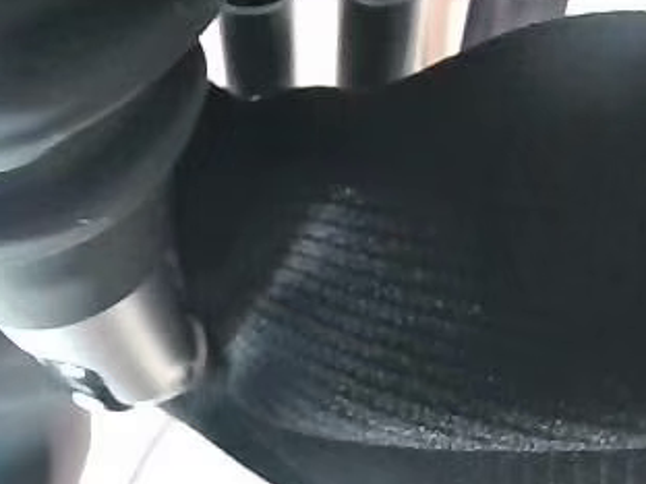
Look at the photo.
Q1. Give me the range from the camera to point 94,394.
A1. 8.3 cm.

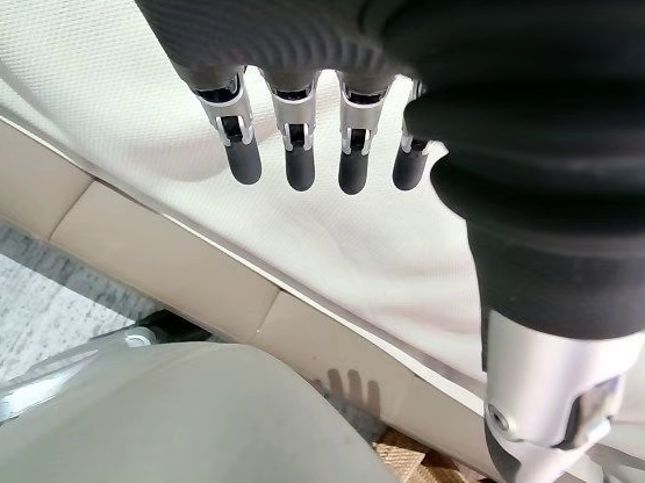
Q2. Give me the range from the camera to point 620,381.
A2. 7.5 cm.

